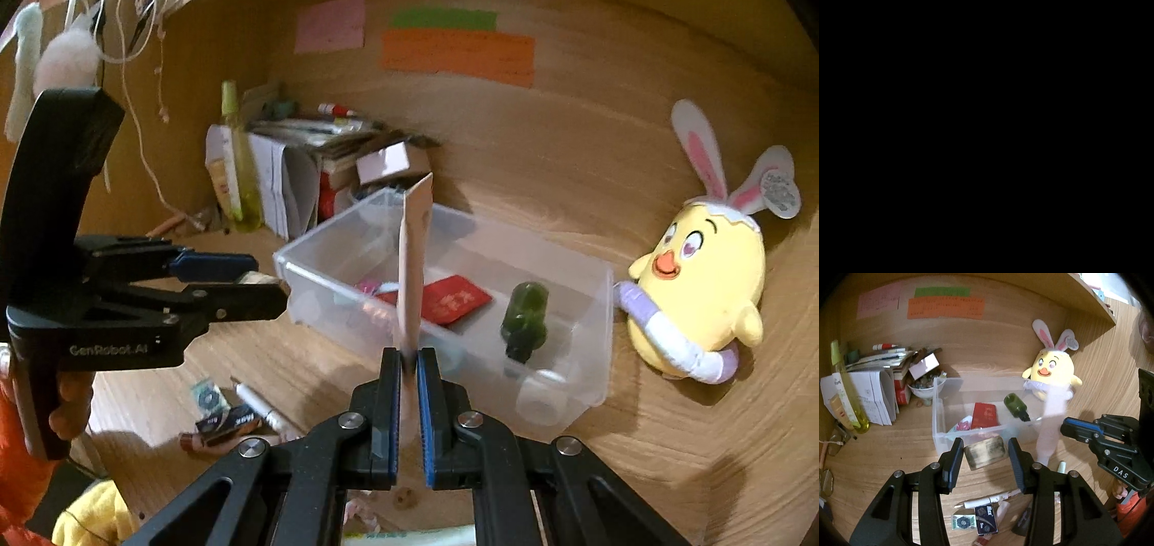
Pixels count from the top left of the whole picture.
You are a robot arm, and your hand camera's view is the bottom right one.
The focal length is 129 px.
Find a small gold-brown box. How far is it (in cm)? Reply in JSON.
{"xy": [985, 454], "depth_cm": 11.5}
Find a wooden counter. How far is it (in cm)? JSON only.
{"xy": [902, 441], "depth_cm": 21.7}
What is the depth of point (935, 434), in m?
0.157
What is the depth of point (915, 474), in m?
0.072
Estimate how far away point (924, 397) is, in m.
0.298
